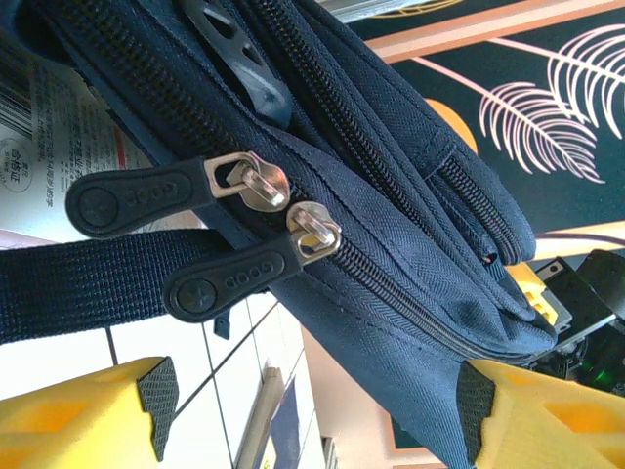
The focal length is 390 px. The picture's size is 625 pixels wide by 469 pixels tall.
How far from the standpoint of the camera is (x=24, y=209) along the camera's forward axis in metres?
0.121

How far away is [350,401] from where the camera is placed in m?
0.688

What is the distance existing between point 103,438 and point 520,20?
718mm

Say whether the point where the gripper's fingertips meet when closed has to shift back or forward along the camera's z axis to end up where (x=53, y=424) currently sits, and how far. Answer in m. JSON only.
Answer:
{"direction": "back", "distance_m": 0.023}

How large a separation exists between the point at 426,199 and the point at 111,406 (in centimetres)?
9.9

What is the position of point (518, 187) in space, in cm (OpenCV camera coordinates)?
(32.9, -7.9, 60.8)

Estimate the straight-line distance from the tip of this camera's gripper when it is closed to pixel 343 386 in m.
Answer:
0.637

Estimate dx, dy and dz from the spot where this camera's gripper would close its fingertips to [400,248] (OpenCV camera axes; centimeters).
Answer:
(2.4, -3.1, 1.6)

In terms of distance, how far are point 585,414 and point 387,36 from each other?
2.131 ft

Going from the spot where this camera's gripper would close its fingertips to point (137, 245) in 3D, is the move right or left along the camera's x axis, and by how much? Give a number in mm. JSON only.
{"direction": "left", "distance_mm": 44}

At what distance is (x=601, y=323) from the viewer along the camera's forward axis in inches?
10.99

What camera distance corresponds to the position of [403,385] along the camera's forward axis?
0.438ft

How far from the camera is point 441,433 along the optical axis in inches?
5.84

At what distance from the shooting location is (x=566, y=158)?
0.590m

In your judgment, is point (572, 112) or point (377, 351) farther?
point (572, 112)

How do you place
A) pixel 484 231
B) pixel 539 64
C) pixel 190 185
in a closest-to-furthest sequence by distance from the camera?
pixel 190 185
pixel 484 231
pixel 539 64

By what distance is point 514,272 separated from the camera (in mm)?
265

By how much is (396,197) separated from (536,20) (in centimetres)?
63.5

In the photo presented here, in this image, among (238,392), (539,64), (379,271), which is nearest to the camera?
(379,271)

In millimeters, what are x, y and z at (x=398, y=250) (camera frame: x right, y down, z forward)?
(25, 4, 109)

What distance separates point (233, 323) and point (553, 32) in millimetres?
617

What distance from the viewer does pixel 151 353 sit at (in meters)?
0.237

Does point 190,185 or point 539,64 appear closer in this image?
point 190,185

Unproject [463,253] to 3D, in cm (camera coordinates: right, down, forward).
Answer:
(5.2, 0.6, 13.1)

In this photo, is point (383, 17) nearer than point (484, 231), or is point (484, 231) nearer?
point (484, 231)

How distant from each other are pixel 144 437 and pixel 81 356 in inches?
5.16

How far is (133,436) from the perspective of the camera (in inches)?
2.90
